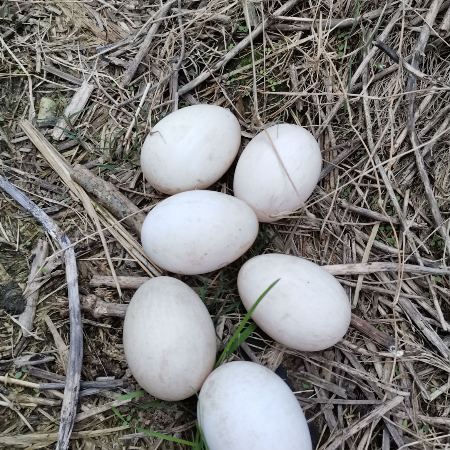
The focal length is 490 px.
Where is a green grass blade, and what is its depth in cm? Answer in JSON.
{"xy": [240, 327], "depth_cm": 23.0}
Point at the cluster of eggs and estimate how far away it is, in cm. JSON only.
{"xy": [207, 246], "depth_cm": 23.5}
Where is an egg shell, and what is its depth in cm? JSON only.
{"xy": [255, 429], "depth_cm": 21.0}
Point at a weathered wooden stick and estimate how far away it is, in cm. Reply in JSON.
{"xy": [238, 48], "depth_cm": 28.3}
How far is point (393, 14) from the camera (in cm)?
27.4
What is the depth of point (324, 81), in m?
0.28
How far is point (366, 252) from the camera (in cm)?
26.5
